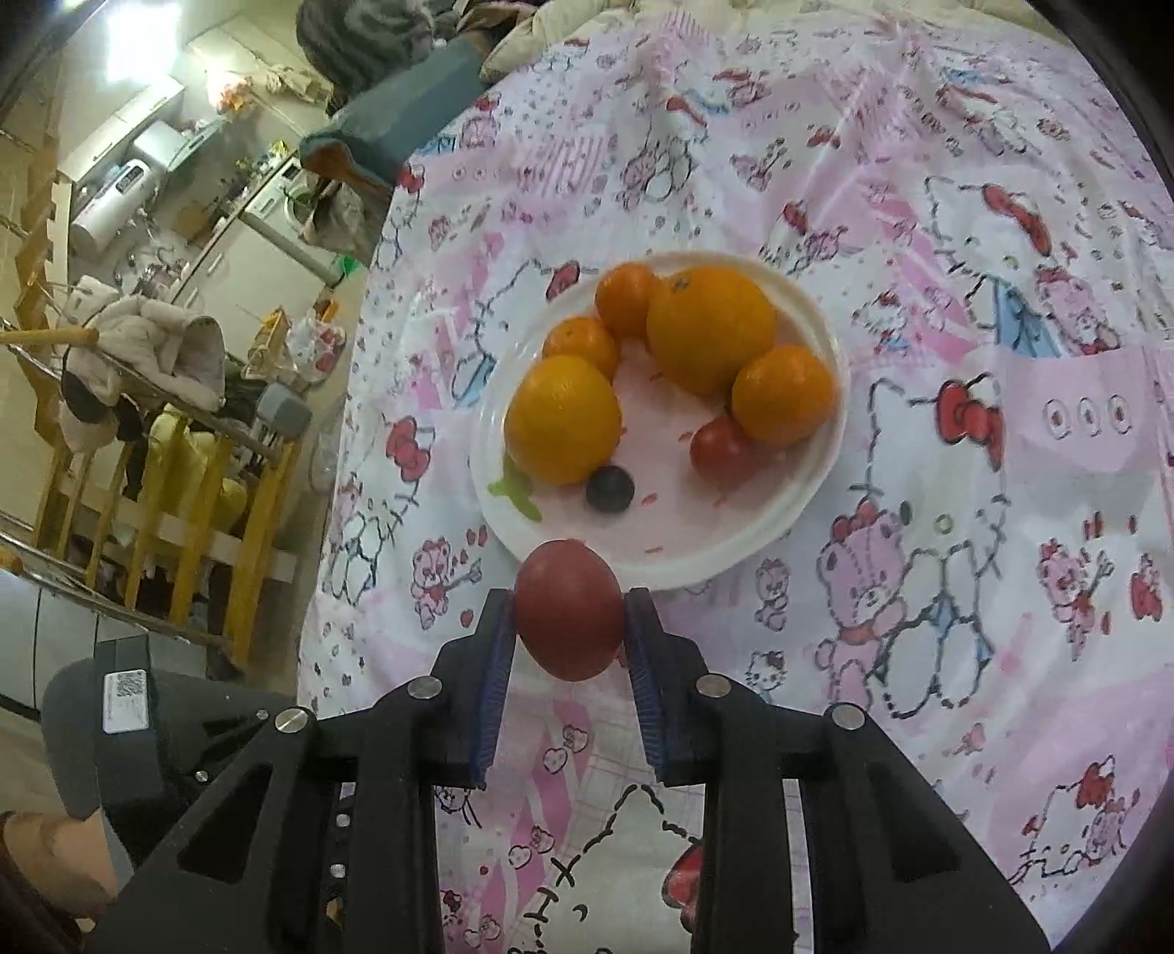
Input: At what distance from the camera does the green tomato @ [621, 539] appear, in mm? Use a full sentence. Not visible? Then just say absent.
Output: absent
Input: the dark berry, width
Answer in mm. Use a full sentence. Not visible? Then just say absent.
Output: A gripper closing on the dark berry needs an opening of about 25 millimeters.
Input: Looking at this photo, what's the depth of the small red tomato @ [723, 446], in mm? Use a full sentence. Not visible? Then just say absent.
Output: The camera is separated from the small red tomato @ [723, 446] by 180 millimeters.
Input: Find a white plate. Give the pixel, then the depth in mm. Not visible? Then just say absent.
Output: [697, 533], 189 millimeters
